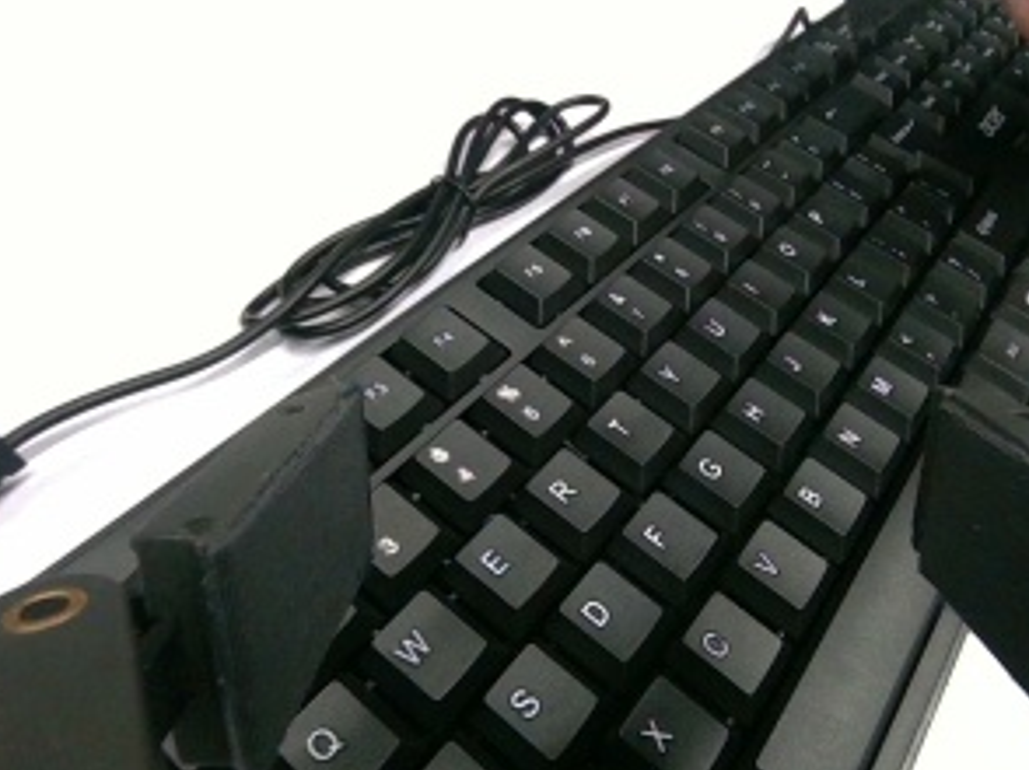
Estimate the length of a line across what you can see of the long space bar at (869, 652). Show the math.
Real span: about 1.5 cm
Opposite edges: (830, 631), (907, 672)
Apparent span = sqrt((907 - 830)^2 + (672 - 631)^2) = 87 px
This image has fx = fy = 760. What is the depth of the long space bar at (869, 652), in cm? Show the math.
Depth = focal length * real span / apparent span = 760 * 1.5 / 87 = 13.1 cm
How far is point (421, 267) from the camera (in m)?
0.190
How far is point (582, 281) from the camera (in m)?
0.178
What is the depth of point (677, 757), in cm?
11.7
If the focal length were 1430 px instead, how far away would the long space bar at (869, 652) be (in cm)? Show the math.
Depth = focal length * real span / apparent span = 1430 * 1.5 / 87 = 24.7 cm
